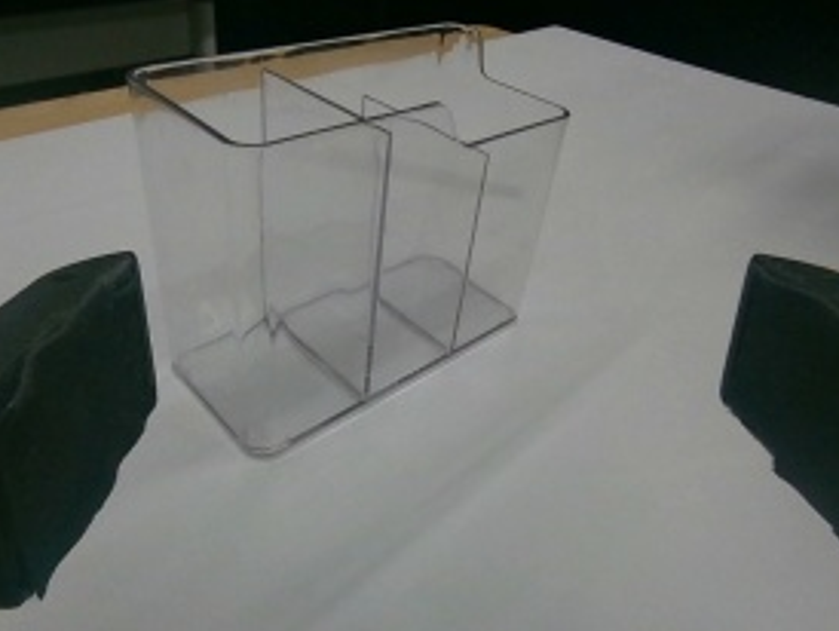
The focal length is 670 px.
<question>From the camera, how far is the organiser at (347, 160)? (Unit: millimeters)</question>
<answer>About 161 millimeters from the camera.</answer>
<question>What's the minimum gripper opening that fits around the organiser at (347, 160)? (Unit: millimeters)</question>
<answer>Probably around 131 millimeters.</answer>
